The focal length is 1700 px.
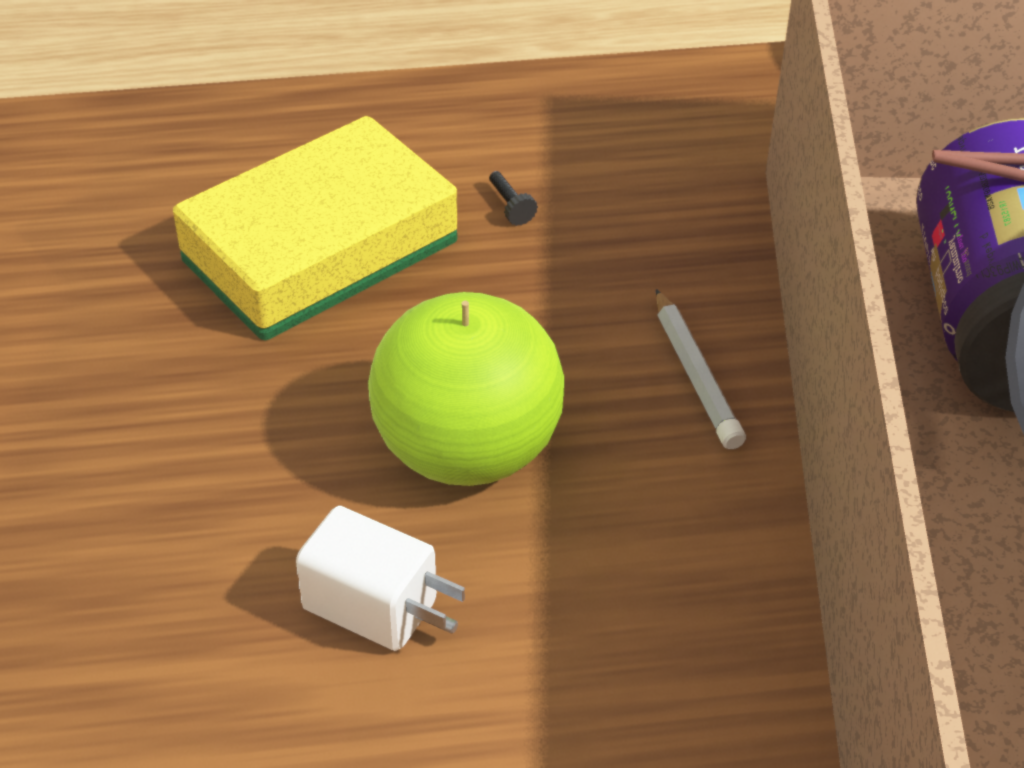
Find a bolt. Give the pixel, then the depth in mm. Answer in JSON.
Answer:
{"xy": [516, 203], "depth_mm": 725}

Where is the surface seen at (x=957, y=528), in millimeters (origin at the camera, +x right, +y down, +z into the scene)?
(162, 53, 618)

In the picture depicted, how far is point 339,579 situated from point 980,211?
0.279 m

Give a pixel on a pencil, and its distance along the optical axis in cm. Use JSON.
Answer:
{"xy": [700, 374], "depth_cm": 66.2}

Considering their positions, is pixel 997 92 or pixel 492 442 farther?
pixel 997 92

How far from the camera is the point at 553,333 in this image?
69.0 centimetres

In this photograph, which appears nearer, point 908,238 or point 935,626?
point 935,626

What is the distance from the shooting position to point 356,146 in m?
0.724

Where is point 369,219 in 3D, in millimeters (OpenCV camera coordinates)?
(-58, -67, 691)

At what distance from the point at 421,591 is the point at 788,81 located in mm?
271

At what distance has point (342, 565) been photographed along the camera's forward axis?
56.7 centimetres

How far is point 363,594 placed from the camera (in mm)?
563

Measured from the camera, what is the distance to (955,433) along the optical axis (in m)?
0.650

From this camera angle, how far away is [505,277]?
0.713 m

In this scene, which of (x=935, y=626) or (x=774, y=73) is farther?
(x=774, y=73)

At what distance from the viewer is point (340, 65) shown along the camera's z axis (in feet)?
6.466

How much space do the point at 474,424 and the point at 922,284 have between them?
22.5 cm

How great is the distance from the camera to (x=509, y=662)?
57.9 centimetres

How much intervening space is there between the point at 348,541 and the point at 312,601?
0.027 metres
